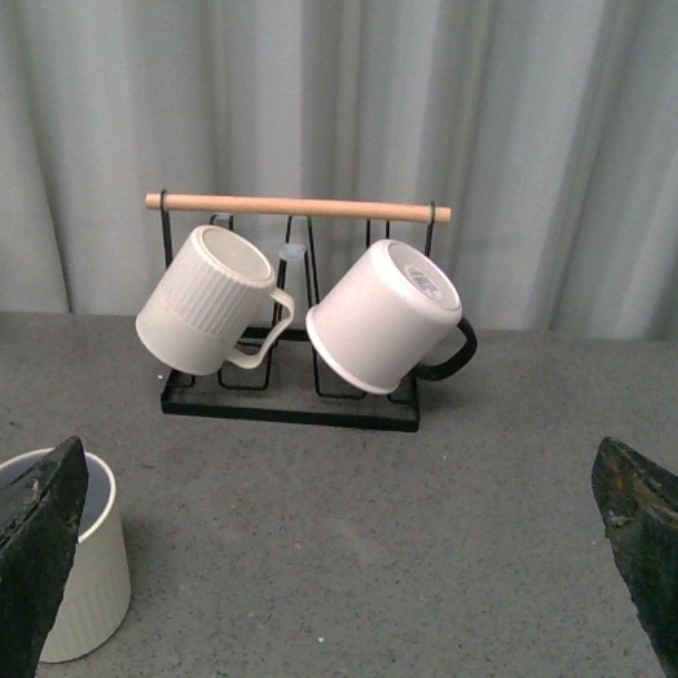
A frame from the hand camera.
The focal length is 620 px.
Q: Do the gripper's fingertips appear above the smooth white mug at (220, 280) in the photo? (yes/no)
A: no
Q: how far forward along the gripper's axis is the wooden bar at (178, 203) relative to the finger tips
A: roughly 16.4 inches
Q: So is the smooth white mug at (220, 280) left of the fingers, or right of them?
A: left
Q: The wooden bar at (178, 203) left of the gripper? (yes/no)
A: yes
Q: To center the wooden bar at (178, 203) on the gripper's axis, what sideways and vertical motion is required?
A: left by 3.6 inches and down by 4.2 inches
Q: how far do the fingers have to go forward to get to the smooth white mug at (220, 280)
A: roughly 12.8 inches
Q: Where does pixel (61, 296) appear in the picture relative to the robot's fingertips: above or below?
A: above
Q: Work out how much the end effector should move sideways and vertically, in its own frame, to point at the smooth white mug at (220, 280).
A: left by 2.0 inches and down by 5.3 inches
